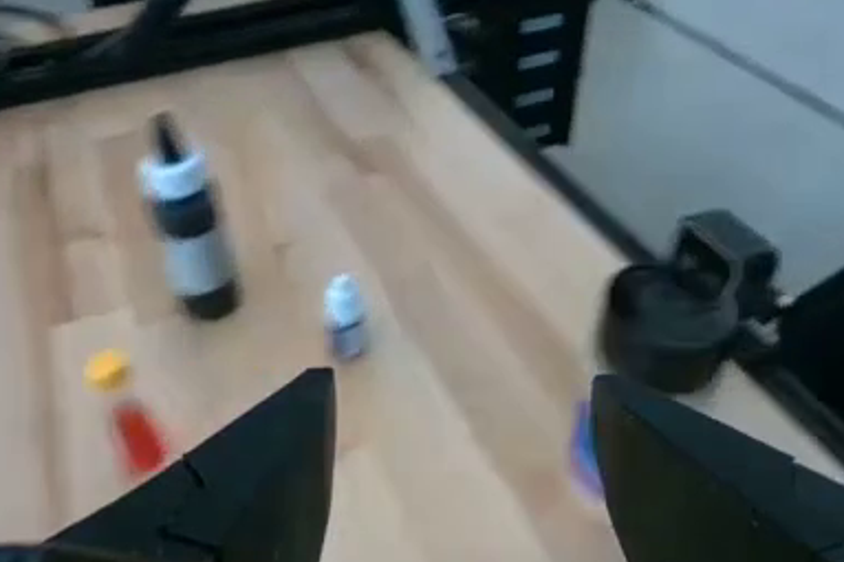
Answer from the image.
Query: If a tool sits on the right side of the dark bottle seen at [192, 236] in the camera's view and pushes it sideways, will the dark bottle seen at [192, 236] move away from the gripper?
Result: yes
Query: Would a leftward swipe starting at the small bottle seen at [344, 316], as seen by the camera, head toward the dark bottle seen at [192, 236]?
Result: yes
